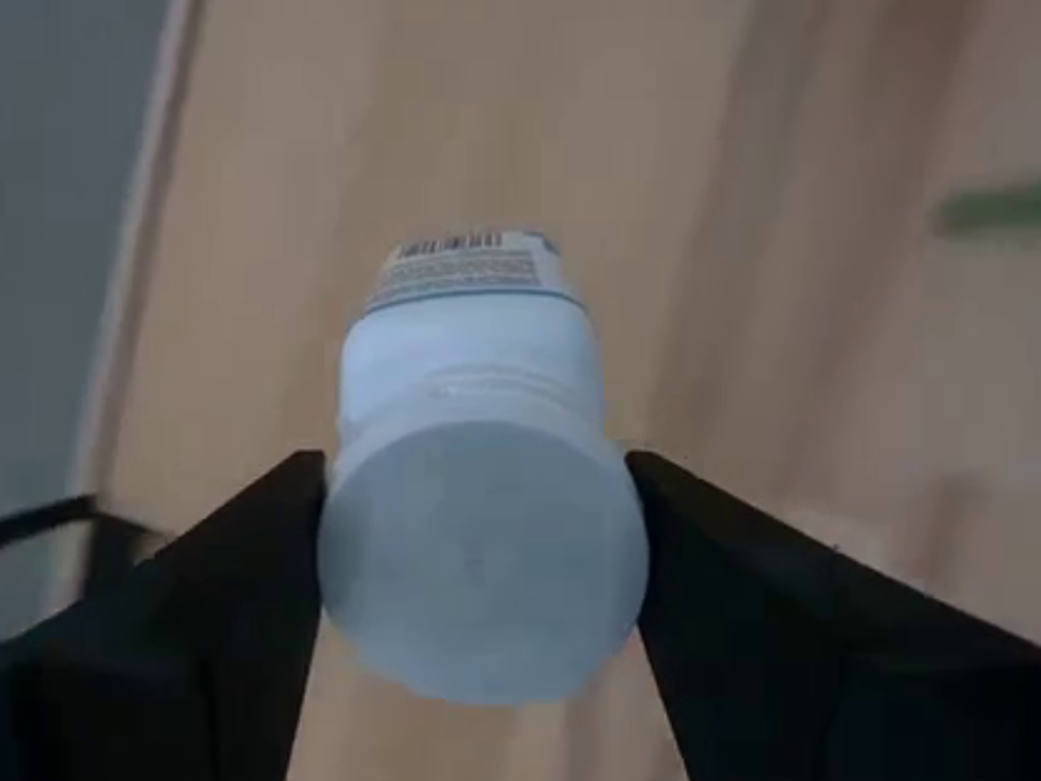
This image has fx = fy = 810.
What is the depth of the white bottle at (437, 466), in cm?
9.1
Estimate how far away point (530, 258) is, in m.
0.122
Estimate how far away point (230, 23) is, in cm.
30.0
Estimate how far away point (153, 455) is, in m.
0.312
